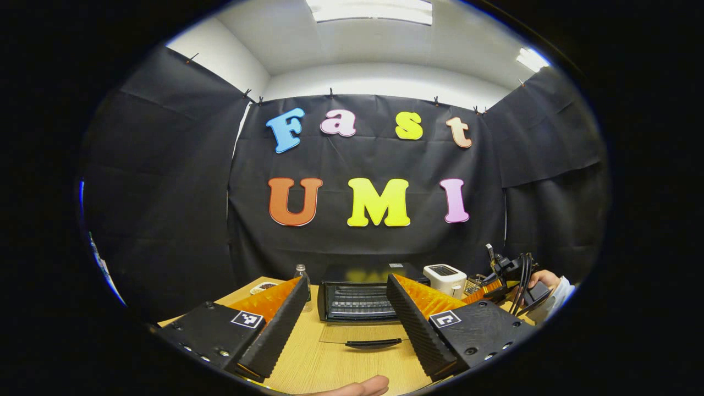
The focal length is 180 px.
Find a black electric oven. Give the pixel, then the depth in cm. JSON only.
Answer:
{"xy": [359, 300], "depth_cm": 56.6}

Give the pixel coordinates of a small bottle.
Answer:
[301,273]

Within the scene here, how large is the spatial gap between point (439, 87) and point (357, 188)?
4.388ft

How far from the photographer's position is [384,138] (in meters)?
1.001

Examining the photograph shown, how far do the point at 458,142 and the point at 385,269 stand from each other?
1.038 m

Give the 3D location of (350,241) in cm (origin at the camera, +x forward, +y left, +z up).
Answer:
(90.0, 0.4, -23.7)

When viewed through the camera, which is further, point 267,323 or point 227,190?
point 227,190

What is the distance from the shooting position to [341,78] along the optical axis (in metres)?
1.278

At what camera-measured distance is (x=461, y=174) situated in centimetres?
92.7

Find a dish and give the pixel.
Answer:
(263,286)

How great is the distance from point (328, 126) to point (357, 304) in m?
1.072

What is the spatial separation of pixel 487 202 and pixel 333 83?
5.466 ft

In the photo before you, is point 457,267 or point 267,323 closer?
point 267,323

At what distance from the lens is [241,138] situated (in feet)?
3.028

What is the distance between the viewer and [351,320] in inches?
17.69

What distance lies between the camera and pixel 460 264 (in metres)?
0.848

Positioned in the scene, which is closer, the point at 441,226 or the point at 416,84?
the point at 441,226

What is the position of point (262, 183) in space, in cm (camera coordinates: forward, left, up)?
(92.2, 51.0, 12.1)

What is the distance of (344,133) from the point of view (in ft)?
3.285

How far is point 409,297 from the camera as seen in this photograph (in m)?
0.098
